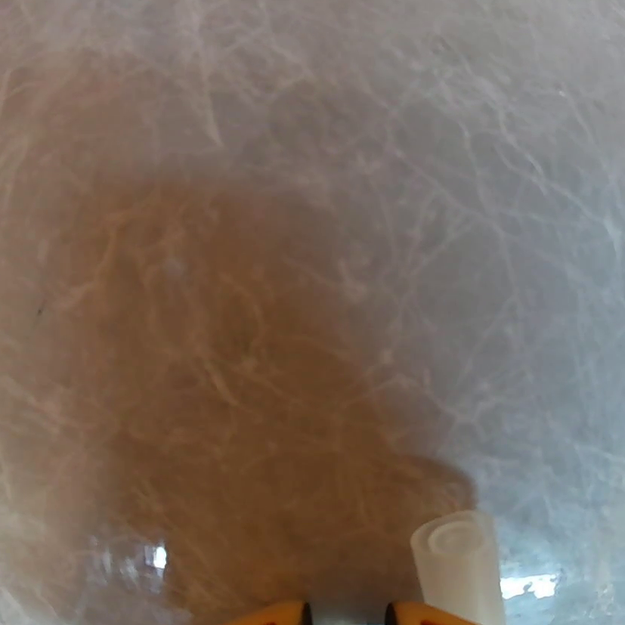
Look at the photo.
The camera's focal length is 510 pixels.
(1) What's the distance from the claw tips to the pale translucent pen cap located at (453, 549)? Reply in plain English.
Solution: From the fingertips, the distance to the pale translucent pen cap located at (453, 549) comes to 2.9cm.
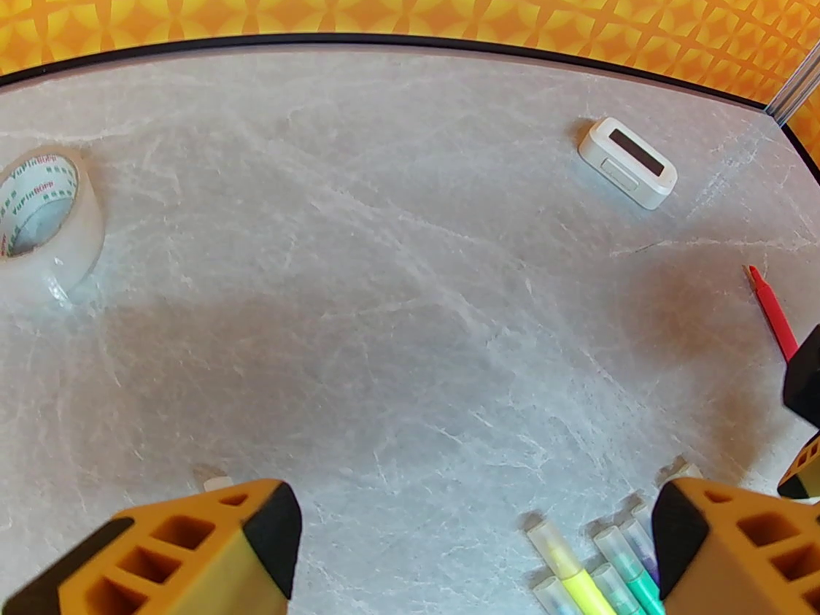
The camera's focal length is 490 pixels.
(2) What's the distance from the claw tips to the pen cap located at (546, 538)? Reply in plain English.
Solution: From the fingertips, the distance to the pen cap located at (546, 538) comes to 17.7cm.
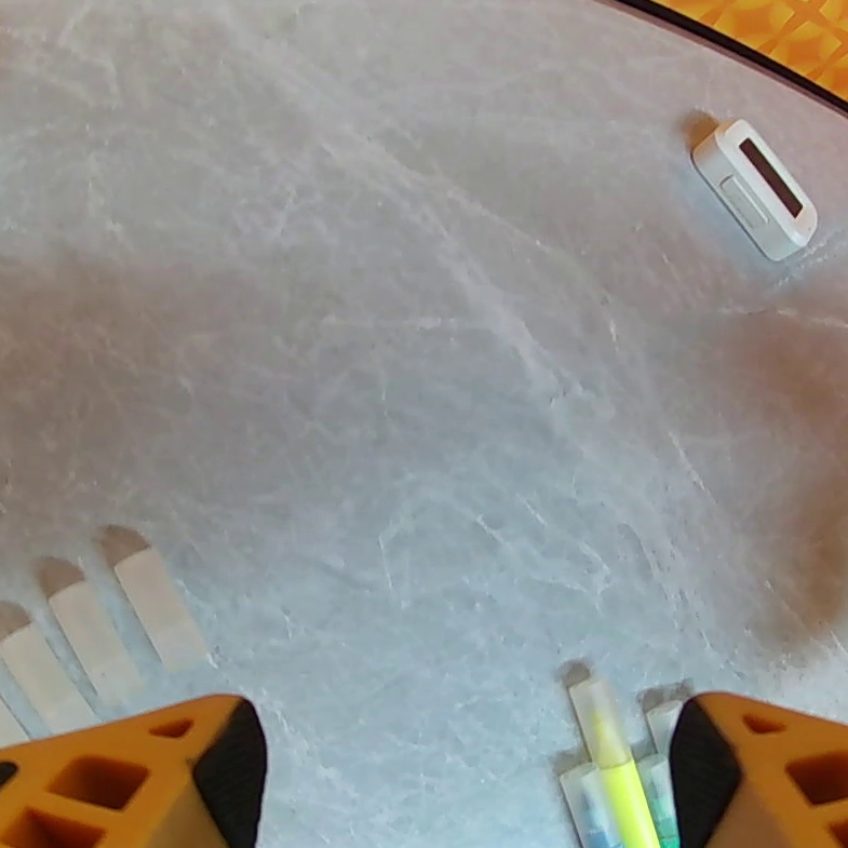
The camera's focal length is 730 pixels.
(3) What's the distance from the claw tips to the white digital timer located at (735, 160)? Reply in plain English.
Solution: From the fingertips, the distance to the white digital timer located at (735, 160) comes to 38.8cm.
